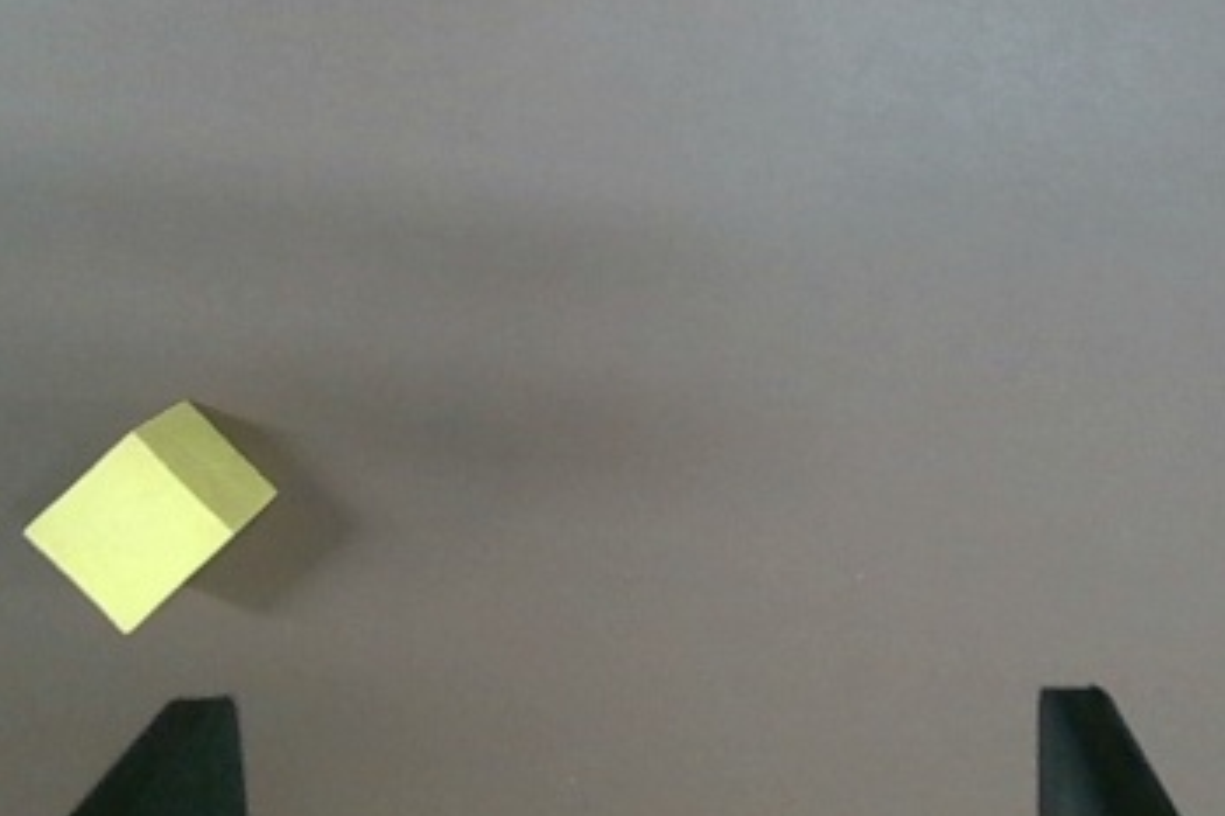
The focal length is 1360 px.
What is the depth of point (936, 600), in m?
0.611
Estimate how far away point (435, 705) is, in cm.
61.6
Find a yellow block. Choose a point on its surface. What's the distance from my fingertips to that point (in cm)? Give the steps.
Where the fingertips would meet: at (643, 709), depth ≈ 16.4 cm
Yellow block: at (159, 506), depth ≈ 54.6 cm
Forward = object depth - fingertip depth = 54.6 - 16.4 = 38.2 cm
Right of the fingertips ≈ -22.2 cm
Down from the fingertips ≈ 5.8 cm
Straight-line distance = √(forward² + right² + down²) = √(38.2² + (-22.2)² + 5.8²) = 44.6 cm
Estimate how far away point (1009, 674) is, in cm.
61.4
